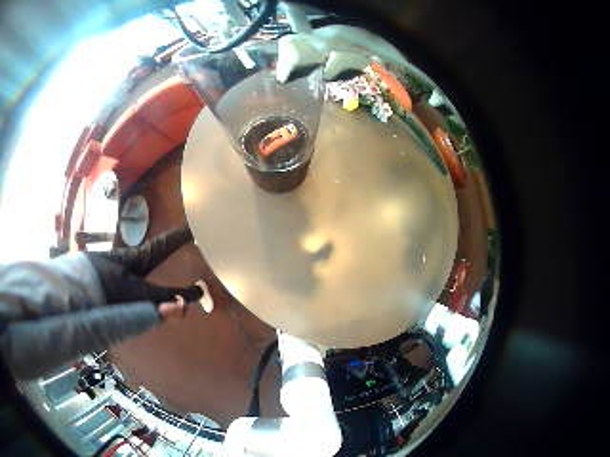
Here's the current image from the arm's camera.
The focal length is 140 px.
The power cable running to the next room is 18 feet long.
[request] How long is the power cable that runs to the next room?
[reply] The power cable is 18 feet long.
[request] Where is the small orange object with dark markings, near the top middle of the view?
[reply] Inside the clear container
[request] Tell me whether the vase at (279, 149) is closer to the camera than the round table at (353, 248). (Y/N)
[reply] Y
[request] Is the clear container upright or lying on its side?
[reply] Upright
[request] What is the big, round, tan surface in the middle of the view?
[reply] It is a round tabletop.
[request] Does the surface at (353, 320) lie beyond 10 cm of the camera? (Y/N)
[reply] Y
[request] Could you tell me how far apart the vase at (279, 149) and the round table at (353, 248) really are in cm?
[reply] 22.8 cm
[request] Work out how much farther the surface at (159, 170) lies from the camera than the surface at (288, 265) does. (in cm)
[reply] 103.7 cm
